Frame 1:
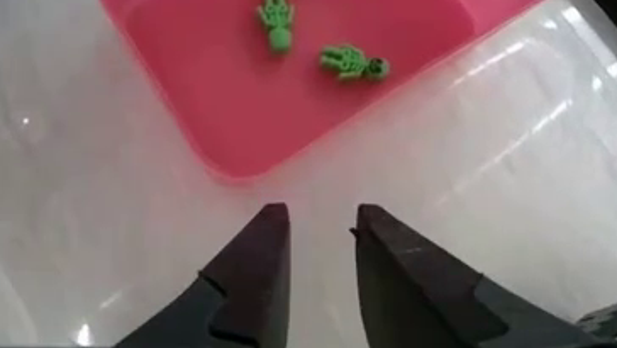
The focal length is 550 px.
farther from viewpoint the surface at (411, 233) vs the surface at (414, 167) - The surface at (414, 167)
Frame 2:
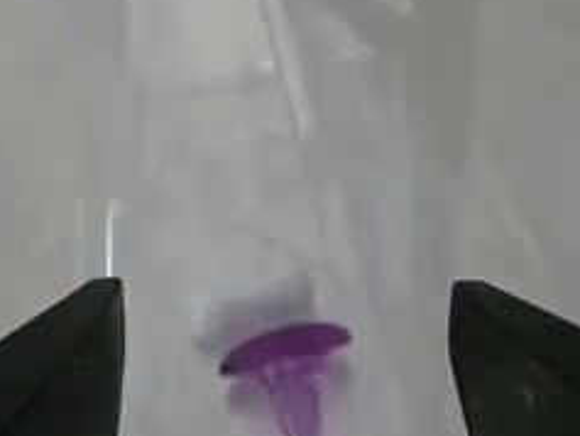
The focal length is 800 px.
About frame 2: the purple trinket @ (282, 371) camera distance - 15.1 centimeters
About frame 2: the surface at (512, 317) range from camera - 9.5 centimeters
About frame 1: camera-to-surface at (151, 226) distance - 24.7 centimeters
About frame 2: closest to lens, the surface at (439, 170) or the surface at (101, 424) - The surface at (101, 424)
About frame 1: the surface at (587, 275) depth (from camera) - 27.9 centimeters
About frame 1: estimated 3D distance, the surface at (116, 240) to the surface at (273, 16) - 12.9 centimeters
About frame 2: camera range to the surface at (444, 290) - 16.1 centimeters
